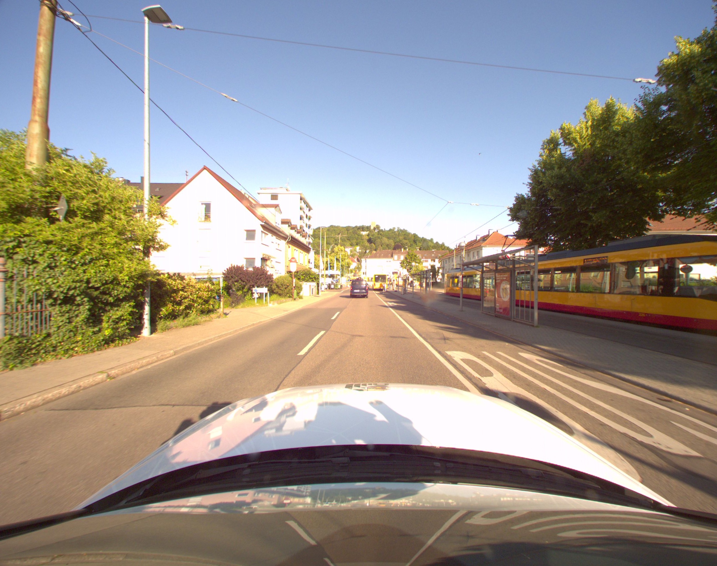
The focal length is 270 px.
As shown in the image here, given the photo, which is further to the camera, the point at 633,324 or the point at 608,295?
the point at 608,295

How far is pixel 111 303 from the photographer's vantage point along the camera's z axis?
20.5 ft

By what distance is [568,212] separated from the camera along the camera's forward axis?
61.2 ft

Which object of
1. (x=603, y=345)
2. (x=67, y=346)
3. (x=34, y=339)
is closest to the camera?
(x=34, y=339)

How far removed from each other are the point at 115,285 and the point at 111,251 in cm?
88

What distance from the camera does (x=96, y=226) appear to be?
6027 millimetres

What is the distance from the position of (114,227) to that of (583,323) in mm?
15175

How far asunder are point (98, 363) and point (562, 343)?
9.98 metres

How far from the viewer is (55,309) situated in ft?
17.4

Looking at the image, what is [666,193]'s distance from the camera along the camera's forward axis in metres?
16.4

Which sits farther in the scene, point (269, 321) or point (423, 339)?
point (269, 321)

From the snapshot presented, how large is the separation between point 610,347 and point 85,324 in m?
11.6

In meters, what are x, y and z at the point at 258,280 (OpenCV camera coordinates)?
(-7.39, -0.03, 18.90)

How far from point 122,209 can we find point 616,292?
1788 centimetres

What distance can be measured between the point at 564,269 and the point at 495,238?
5179 centimetres

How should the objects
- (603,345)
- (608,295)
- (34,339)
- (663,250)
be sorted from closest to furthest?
(34,339), (603,345), (663,250), (608,295)

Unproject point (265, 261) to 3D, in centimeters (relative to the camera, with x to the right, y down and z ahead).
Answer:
(-1050, -212, 2883)

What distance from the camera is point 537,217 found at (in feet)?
70.3

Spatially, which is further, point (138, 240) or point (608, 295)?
point (608, 295)

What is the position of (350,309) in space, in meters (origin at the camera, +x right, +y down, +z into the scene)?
(-0.80, 1.67, 15.87)

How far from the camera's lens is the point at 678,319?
888 centimetres

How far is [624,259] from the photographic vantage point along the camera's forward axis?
35.1ft

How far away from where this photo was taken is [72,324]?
551 cm
